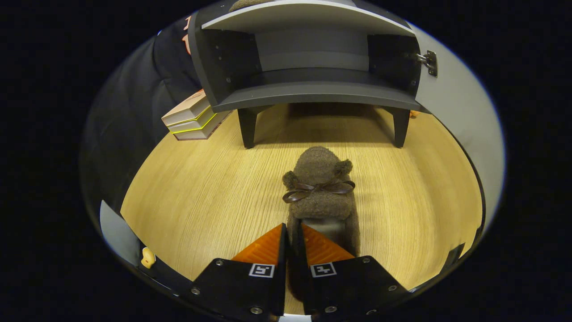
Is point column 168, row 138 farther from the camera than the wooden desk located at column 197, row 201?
yes
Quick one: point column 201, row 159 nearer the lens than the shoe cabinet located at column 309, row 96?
no
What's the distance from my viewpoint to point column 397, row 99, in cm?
approx. 15.2 cm
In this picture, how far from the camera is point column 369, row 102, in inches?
approx. 6.5 in
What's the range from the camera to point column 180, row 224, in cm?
approx. 19.1 cm
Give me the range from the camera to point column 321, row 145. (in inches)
approx. 10.9 in
